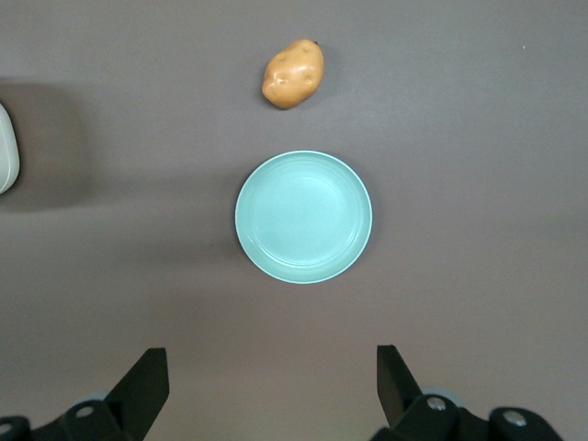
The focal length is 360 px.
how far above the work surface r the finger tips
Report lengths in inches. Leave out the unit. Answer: 15.0
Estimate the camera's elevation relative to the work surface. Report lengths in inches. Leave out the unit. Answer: 20.5
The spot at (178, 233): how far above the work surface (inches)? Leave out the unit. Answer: 0.0
